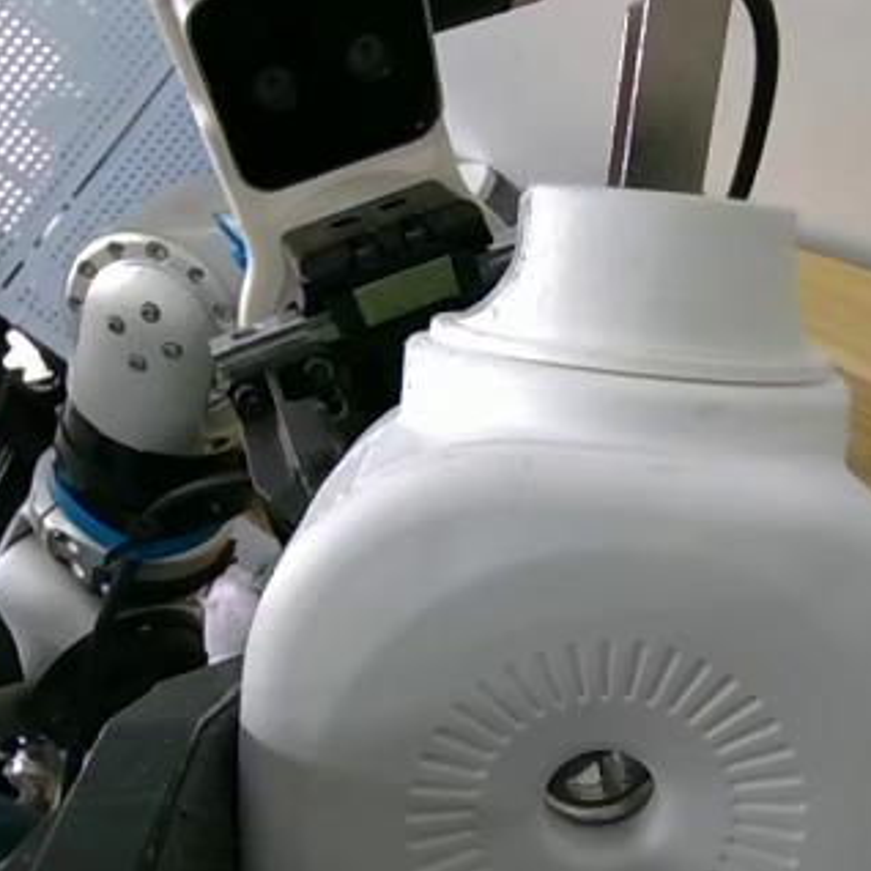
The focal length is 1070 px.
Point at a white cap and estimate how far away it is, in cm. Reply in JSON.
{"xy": [642, 283], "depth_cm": 7.9}
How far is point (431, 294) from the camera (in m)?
0.193
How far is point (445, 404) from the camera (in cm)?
8.4
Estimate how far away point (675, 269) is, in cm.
7.9
